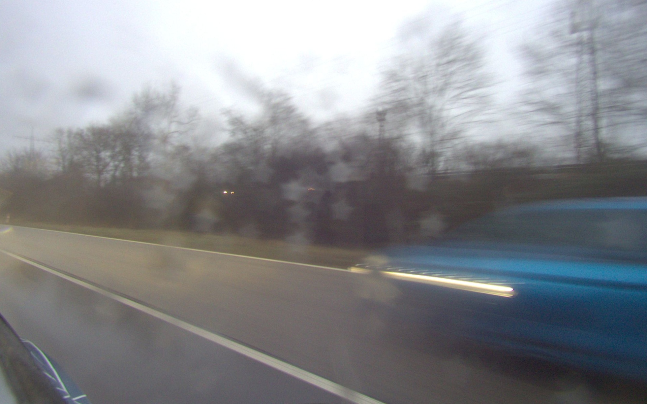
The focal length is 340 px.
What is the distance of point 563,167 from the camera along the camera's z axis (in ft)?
34.2

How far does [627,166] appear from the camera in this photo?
845 cm

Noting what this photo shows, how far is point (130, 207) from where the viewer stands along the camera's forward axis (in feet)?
91.9

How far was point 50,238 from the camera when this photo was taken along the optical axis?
1673cm

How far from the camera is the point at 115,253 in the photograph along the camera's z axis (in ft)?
35.5

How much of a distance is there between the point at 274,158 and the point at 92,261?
10.0m

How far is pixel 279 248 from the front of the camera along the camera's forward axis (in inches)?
460

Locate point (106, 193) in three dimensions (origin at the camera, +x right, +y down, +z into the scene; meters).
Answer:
(-19.63, -0.67, 31.14)

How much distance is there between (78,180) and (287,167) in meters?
33.9

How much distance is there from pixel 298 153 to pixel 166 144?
2991 centimetres

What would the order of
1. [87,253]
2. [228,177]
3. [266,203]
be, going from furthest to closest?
[228,177] > [266,203] > [87,253]

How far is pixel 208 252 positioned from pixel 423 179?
318 inches

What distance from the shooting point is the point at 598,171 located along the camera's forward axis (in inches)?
386

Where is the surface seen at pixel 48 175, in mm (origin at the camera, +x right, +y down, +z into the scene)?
(-36036, -3269, 44795)

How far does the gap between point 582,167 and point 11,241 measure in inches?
927

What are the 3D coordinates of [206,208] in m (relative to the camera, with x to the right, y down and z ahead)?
(-7.15, 0.49, 21.49)

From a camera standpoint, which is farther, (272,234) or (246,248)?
(272,234)

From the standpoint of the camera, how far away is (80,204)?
110 ft

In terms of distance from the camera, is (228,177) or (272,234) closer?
(272,234)

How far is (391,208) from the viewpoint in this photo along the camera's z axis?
512 inches

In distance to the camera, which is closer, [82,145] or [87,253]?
[87,253]

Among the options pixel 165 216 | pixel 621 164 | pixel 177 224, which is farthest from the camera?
pixel 165 216

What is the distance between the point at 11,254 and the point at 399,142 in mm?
15518
